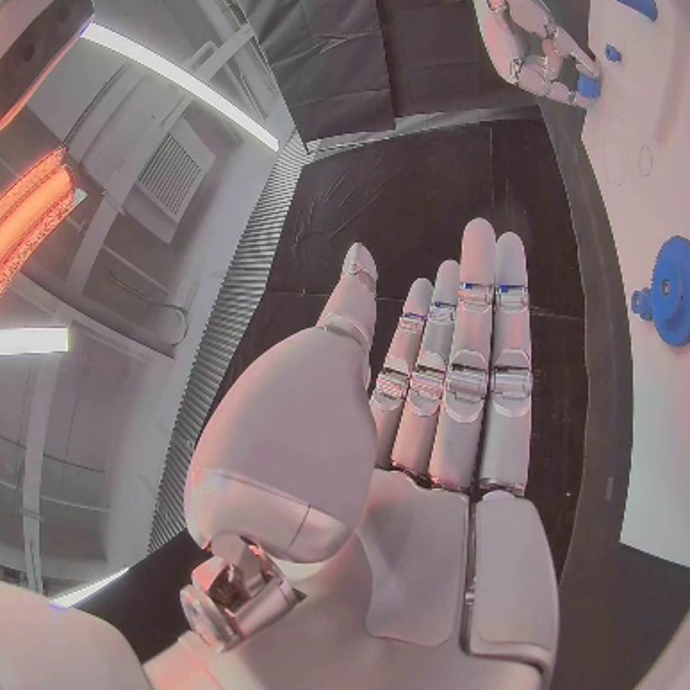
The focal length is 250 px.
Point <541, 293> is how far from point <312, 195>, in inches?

about 47.9 inches

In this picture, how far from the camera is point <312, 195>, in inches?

about 51.3 inches

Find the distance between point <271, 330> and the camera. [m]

about 1.100 meters

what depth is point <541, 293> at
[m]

about 0.582 meters

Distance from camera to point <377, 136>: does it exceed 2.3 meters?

no

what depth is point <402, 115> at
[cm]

about 115.0 centimeters

